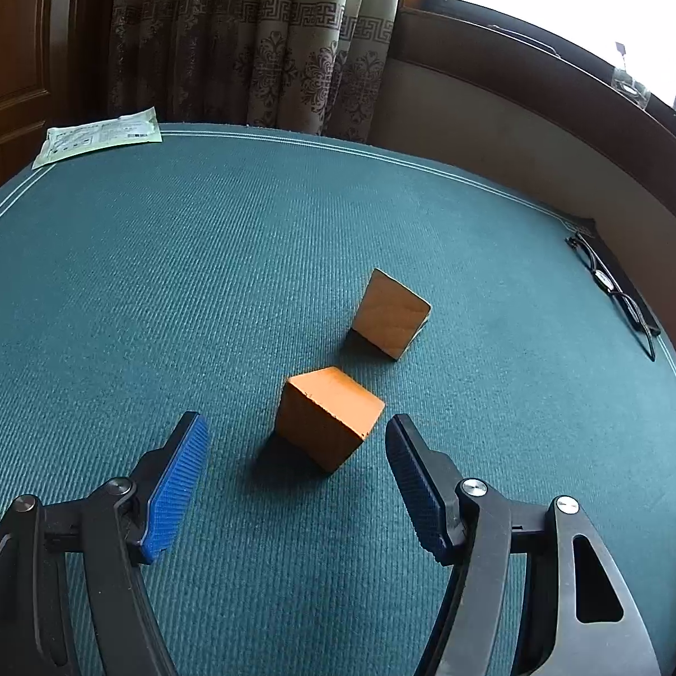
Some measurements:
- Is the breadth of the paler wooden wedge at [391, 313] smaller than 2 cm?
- no
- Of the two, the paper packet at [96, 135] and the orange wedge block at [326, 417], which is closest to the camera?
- the orange wedge block
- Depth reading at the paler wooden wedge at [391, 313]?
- around 14.9 cm
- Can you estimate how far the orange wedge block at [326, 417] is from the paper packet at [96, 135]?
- around 38.2 cm
